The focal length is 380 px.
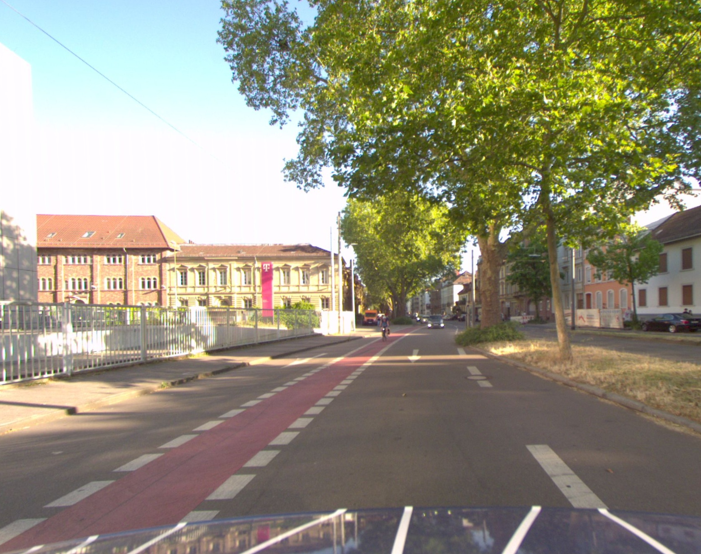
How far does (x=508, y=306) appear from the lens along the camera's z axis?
74392 millimetres

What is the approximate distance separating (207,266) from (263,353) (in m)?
43.7

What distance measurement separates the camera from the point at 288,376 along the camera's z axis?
11.2 meters

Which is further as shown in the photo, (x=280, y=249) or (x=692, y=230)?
(x=280, y=249)

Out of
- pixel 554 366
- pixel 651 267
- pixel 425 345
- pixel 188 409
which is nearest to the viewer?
pixel 188 409

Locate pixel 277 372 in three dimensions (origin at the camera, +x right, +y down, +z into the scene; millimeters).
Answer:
(-2199, 3091, 12251)

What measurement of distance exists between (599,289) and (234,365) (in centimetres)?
4498

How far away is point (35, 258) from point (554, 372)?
132 feet

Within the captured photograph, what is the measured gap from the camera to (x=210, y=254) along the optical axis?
5876 cm

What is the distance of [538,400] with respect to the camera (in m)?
6.32

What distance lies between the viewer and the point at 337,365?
13.0 metres

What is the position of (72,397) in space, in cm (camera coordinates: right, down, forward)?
(-589, 267, 900)

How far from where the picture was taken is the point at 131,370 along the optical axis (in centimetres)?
1260

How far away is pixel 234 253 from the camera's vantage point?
59.4 m

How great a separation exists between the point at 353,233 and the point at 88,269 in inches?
1488

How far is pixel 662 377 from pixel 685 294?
1289 inches

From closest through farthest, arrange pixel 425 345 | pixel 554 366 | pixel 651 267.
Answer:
pixel 554 366
pixel 425 345
pixel 651 267

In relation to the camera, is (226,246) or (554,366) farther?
(226,246)

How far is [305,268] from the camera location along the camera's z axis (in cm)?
5701

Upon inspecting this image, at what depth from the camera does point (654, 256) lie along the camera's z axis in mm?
27554

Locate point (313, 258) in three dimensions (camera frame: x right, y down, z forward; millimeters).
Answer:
(-4794, -2392, 56889)

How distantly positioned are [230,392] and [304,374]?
2.66m

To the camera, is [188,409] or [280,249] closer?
[188,409]
